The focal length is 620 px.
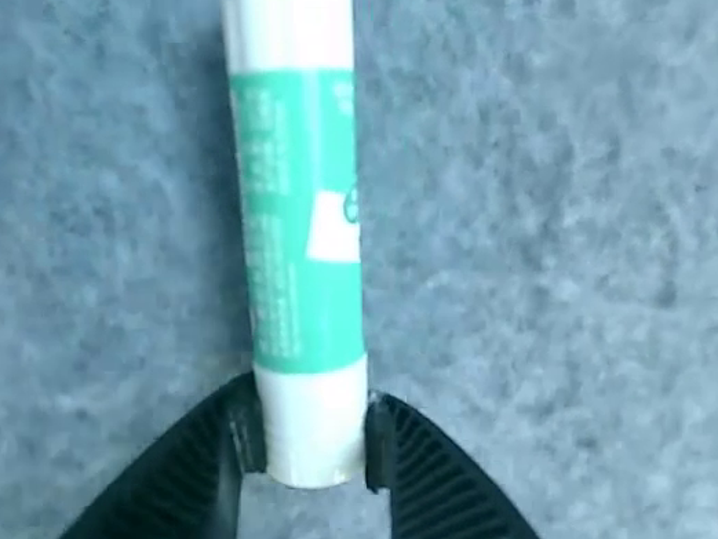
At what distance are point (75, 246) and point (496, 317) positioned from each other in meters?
0.084

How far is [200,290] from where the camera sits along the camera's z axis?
4.83 inches

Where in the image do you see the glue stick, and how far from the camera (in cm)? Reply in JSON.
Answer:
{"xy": [298, 218], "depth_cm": 9.6}

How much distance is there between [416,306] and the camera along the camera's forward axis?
12.5 cm

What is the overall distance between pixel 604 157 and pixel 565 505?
0.259 ft

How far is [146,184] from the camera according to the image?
115 mm

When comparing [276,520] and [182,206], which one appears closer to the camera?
[182,206]

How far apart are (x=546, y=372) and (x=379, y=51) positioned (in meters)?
0.073

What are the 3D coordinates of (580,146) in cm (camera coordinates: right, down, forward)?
(4.1, -2.2, 11.6)

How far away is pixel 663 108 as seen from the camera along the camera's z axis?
114 millimetres

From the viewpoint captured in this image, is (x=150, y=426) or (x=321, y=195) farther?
(x=150, y=426)

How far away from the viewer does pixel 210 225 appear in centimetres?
11.8

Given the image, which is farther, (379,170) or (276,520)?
(276,520)

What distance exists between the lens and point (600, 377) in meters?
0.132

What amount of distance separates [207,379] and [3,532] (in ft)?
0.210

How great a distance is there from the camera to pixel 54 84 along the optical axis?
109mm

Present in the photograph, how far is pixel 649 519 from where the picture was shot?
0.145 metres

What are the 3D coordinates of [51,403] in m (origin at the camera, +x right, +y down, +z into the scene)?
(-0.065, 0.028, 0.130)
